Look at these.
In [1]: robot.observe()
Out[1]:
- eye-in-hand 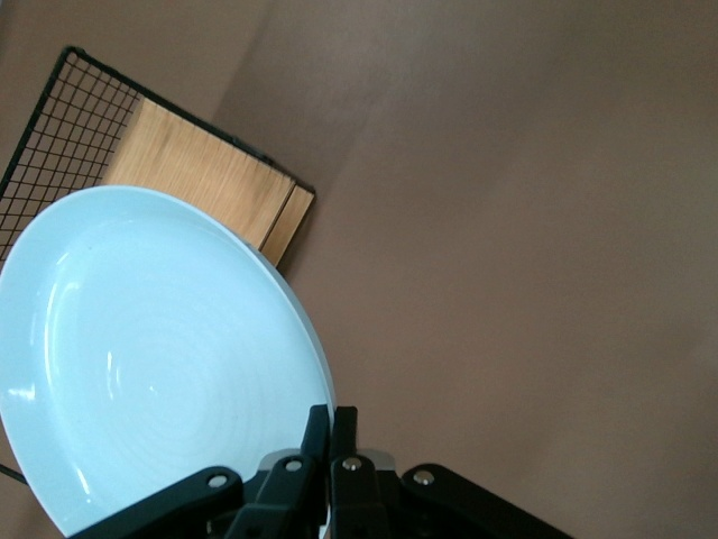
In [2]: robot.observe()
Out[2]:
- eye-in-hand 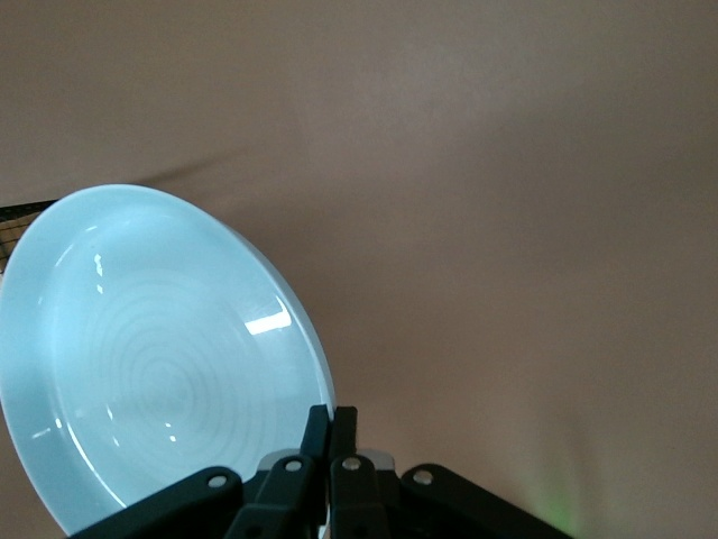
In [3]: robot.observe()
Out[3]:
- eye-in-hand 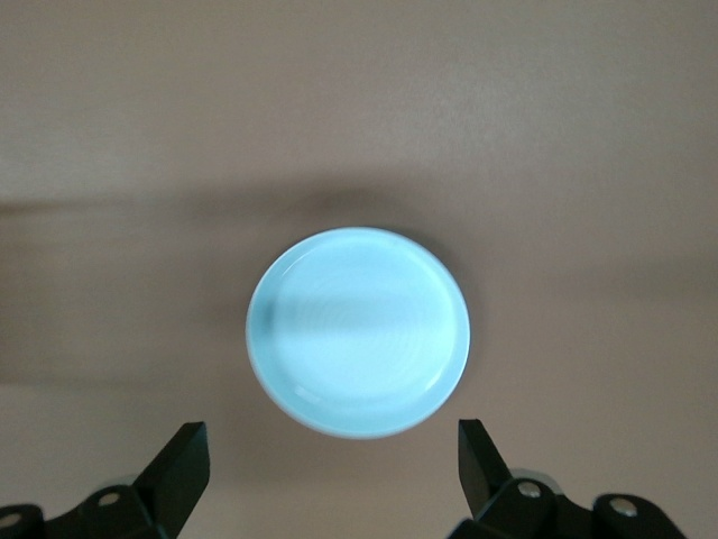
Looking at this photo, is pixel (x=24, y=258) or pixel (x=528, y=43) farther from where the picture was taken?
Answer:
pixel (x=24, y=258)
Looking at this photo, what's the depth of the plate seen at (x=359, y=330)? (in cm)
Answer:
38.1
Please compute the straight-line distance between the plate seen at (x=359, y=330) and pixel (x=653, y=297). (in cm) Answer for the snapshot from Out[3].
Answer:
24.8
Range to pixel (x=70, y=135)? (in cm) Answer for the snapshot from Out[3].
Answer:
35.6
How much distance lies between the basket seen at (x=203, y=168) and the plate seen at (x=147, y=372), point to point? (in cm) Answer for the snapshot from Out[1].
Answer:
23.7
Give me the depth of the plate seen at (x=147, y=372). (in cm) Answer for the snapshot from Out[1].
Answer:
18.1
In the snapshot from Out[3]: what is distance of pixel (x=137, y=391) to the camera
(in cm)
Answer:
40.8
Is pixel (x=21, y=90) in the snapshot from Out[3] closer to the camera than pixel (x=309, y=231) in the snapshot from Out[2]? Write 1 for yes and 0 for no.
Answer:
1
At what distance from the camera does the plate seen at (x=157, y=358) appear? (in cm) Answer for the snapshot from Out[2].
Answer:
18.5
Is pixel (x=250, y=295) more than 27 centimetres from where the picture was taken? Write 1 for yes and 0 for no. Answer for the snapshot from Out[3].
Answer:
1
